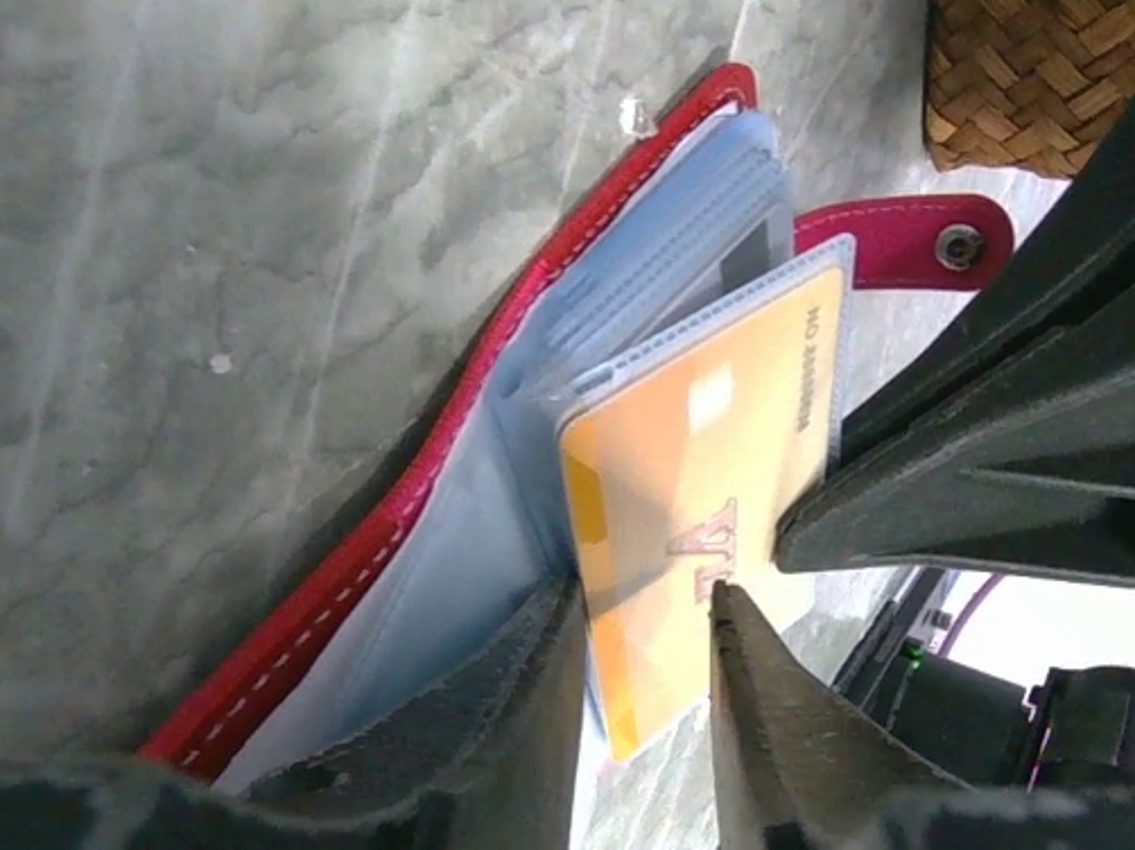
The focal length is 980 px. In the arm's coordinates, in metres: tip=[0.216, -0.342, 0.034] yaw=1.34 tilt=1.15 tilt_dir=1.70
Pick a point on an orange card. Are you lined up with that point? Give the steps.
Orange card: pixel (695, 502)
Spot straight below the gripper: (622, 588)
Offset right in the picture ~ 0.014 m
Offset up in the picture ~ 0.009 m
Picture right, in the arm's axes = (cos(yaw), sin(yaw)) = (cos(1.34), sin(1.34)) = (0.229, 0.973)
Picture up, in the arm's axes = (-sin(yaw), cos(yaw)) = (-0.973, 0.229)
Move = offset right * picture right + offset up * picture up = 0.014 * (0.229, 0.973) + 0.009 * (-0.973, 0.229) = (-0.006, 0.016) m
Goal = tip + move = (0.216, -0.342) + (-0.006, 0.016) = (0.210, -0.326) m
Distance to move = sqrt((-0.006)**2 + 0.016**2) = 0.017 m
Lined up (within 0.02 m)? 0.017 < 0.02, so yes
